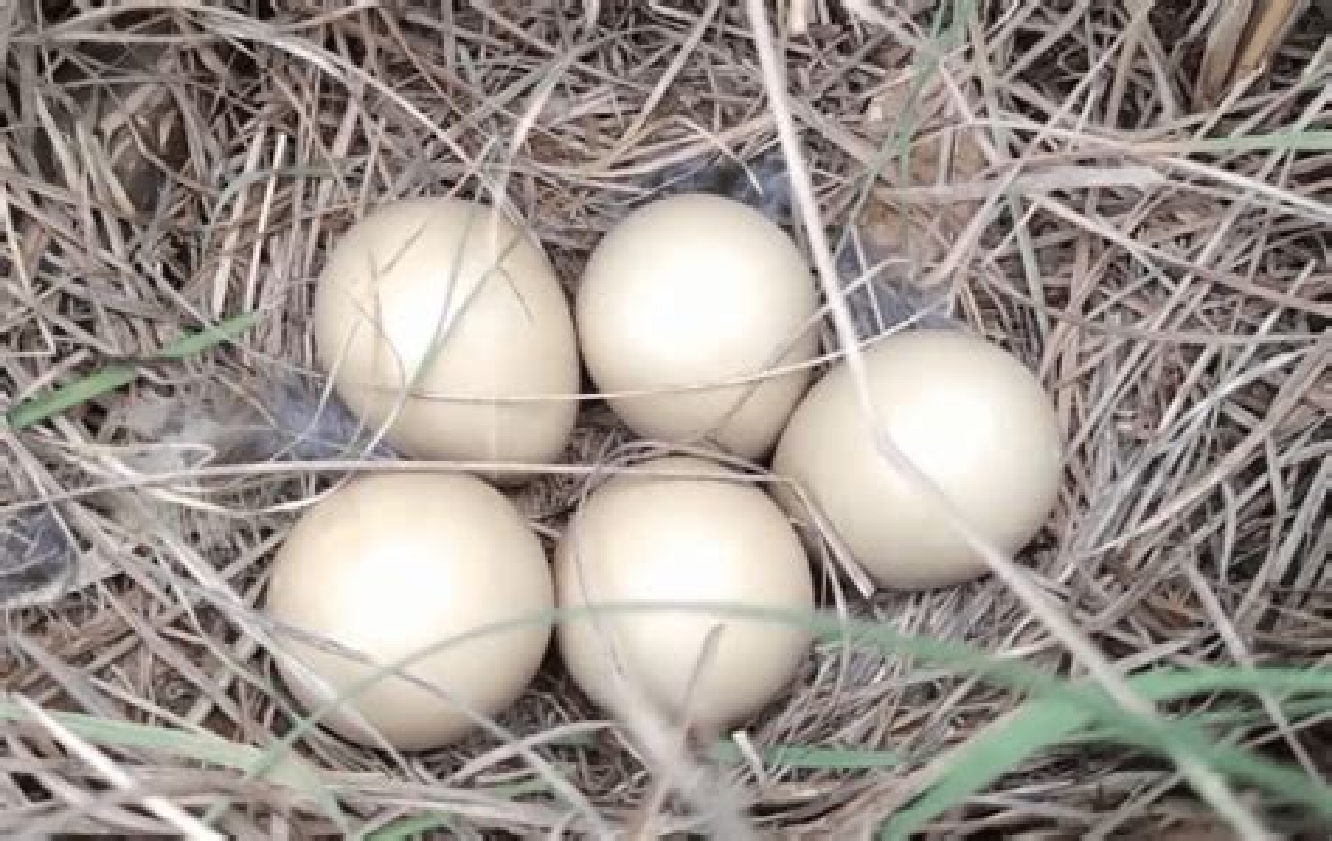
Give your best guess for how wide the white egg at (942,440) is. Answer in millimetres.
33mm
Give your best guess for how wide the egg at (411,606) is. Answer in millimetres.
35mm
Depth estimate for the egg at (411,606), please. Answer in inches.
15.6in
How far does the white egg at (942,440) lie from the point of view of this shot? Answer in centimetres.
40.9cm
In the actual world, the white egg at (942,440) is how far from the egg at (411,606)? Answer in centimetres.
7.2cm
